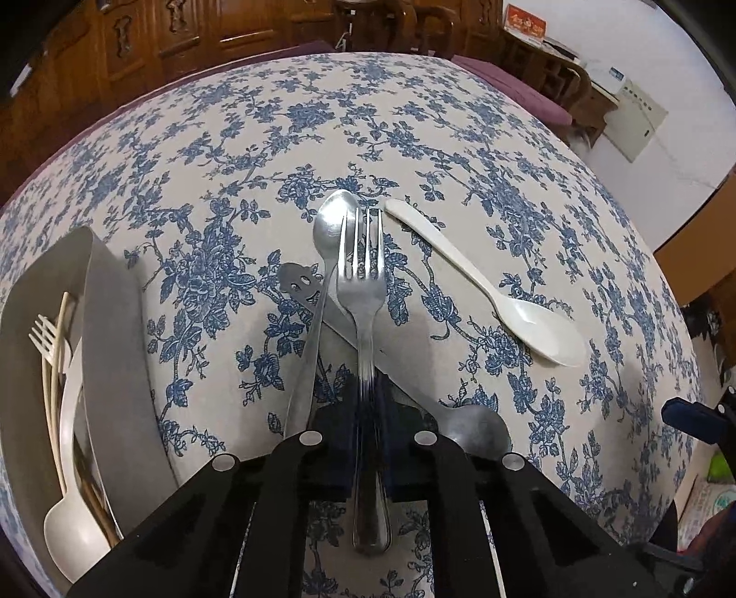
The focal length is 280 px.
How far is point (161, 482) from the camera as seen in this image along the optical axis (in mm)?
85

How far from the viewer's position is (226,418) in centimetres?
11.6

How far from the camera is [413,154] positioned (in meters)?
0.210

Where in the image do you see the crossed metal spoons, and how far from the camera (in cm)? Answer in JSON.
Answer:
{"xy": [329, 230], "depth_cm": 15.2}

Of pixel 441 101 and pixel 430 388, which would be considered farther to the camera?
pixel 441 101

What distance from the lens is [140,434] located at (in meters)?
0.090

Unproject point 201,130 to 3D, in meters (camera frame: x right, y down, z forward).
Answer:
(-0.171, -0.188, 0.210)

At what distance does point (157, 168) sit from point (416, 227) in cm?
24.3

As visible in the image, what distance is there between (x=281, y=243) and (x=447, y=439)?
0.449 ft

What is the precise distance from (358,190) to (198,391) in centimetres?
15.9

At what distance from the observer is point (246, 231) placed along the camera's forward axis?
0.160 m

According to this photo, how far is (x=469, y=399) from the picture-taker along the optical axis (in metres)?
0.133

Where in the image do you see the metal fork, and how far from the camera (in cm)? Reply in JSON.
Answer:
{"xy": [364, 295], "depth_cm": 14.6}

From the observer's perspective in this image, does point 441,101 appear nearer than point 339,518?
No

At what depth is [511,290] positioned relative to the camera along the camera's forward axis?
0.163 m

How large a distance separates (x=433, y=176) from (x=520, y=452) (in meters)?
0.200

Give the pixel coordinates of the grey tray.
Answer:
(115,331)

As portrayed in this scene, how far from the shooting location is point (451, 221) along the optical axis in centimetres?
18.1

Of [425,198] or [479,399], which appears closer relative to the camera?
[479,399]

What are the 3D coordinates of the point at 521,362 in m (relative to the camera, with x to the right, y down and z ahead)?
(0.088, 0.028, 0.144)
